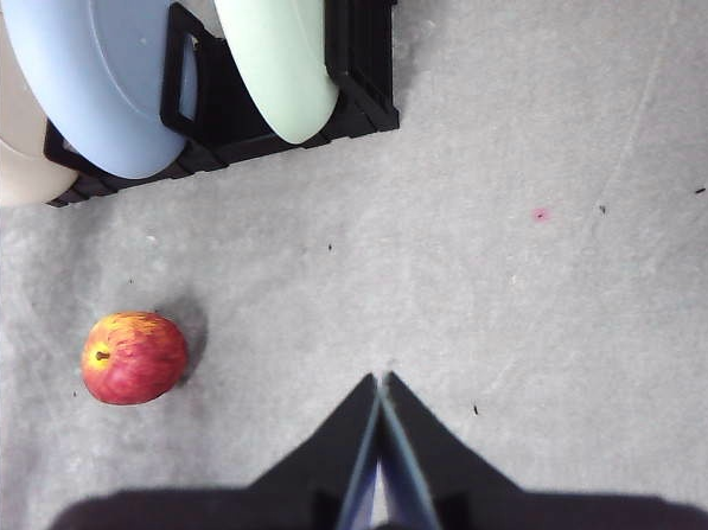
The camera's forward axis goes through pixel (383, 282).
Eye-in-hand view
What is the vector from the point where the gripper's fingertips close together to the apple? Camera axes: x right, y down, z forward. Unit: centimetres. (-18.7, 3.0, 27.2)
